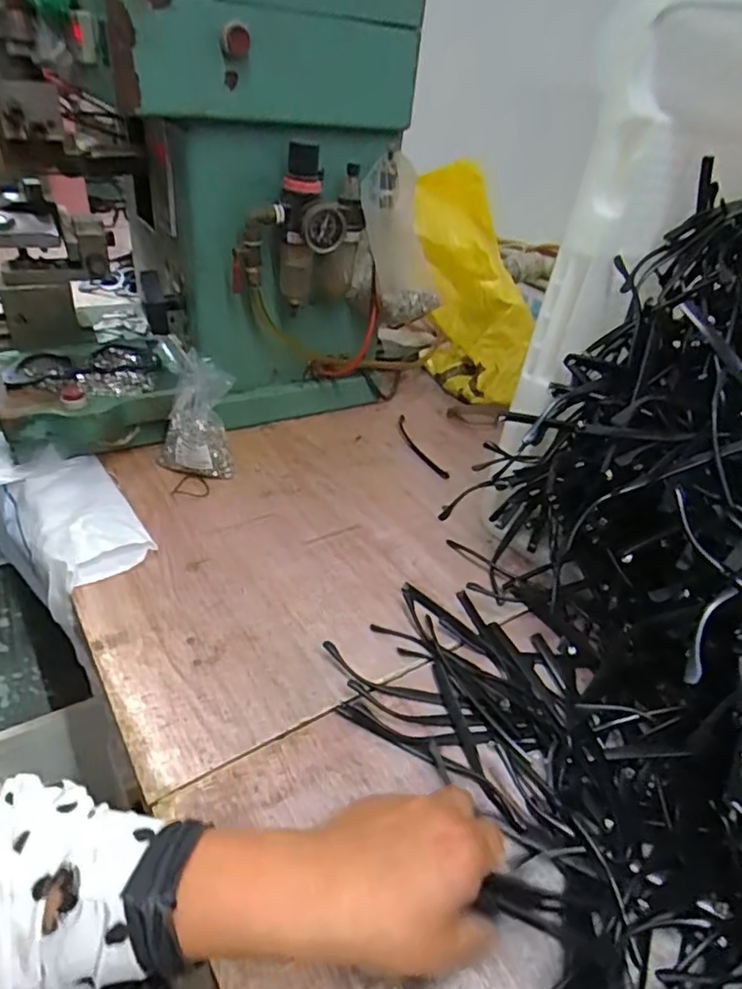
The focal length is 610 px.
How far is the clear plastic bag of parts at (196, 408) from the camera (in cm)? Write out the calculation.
Edge pixels: (194, 348), (188, 473)
Actual span ≈ 12.7 cm
Span in the image = √((194 - 188)² + (473 - 348)²) = 125 px
Depth = focal length · actual span / span in the image = 610 · 12.7 / 125 = 62.0 cm
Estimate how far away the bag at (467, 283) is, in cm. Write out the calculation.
Edge pixels: (465, 159), (484, 404)
Actual span ≈ 33.9 cm
Span in the image = √((484 - 465)² + (404 - 159)²) = 246 px
Depth = focal length · actual span / span in the image = 610 · 33.9 / 246 = 84.1 cm
